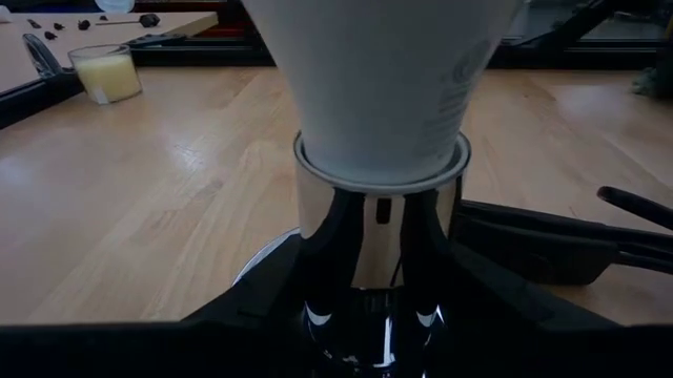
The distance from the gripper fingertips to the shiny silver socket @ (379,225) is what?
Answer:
3.5 cm
